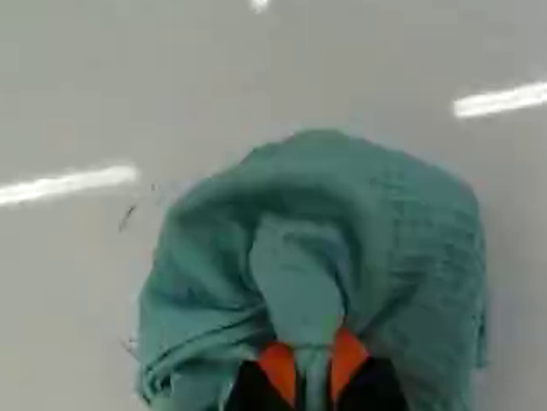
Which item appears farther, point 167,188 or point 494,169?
point 167,188

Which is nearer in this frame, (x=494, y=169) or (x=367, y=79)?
(x=494, y=169)

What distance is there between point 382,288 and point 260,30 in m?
0.170

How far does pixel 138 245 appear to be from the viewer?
0.237 m

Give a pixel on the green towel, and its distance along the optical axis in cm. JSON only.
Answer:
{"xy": [406, 234], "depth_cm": 15.7}

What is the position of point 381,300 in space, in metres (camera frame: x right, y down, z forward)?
(0.043, 0.038, 0.157)

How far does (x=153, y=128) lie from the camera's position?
0.829 ft

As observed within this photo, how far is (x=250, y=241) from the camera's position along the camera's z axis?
0.526 ft

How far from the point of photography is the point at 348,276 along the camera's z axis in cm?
15.0

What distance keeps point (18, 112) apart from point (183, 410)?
21.2 centimetres

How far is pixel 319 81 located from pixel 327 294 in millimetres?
139

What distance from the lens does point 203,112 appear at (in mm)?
249

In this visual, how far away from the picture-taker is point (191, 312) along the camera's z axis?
0.539 feet

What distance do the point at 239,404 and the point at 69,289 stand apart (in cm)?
16.8

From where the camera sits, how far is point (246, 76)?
249 millimetres

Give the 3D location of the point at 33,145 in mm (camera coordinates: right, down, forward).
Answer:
(-142, -34, 266)

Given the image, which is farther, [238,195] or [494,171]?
[494,171]

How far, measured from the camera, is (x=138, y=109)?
0.258 m
